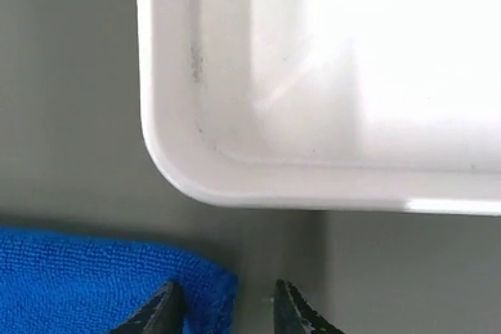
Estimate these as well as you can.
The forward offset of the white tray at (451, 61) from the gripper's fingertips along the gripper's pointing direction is 1.6 centimeters.
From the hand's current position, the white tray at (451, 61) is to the right.
